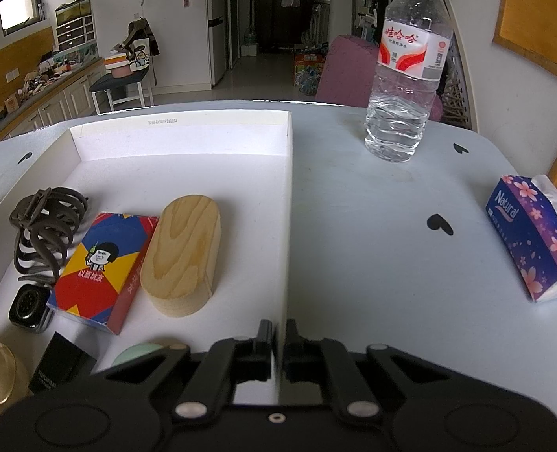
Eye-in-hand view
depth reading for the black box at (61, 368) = 120 mm
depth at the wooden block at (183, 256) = 178 mm
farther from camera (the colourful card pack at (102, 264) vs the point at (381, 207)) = the point at (381, 207)
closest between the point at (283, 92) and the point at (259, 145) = the point at (259, 145)
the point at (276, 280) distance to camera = 195 mm
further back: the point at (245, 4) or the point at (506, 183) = the point at (245, 4)
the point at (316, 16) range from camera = 2907 mm
